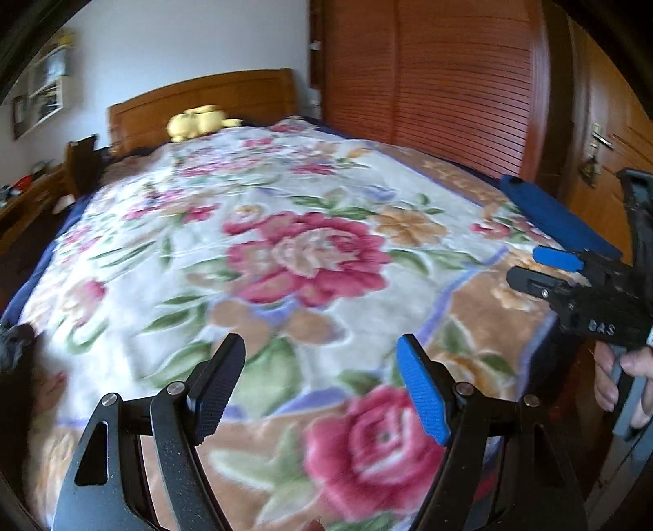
* **the floral plush blanket at (253, 261) depth estimate (cm):** 38.9
* **the spot at pixel (303, 470) vs the spot at pixel (221, 226) nearer camera:** spot at pixel (303, 470)
* **the spot at pixel (314, 209) vs the spot at pixel (282, 335) depth delta (cm):** 24.1
* **the spot at pixel (290, 432) depth from viewpoint (cm):** 18.7
* **farther item, the spot at pixel (128, 141) vs the spot at pixel (414, 469):** spot at pixel (128, 141)
* **the floral plush blanket at (253, 261) ↔ the spot at pixel (314, 209) distance (cm):** 20.0
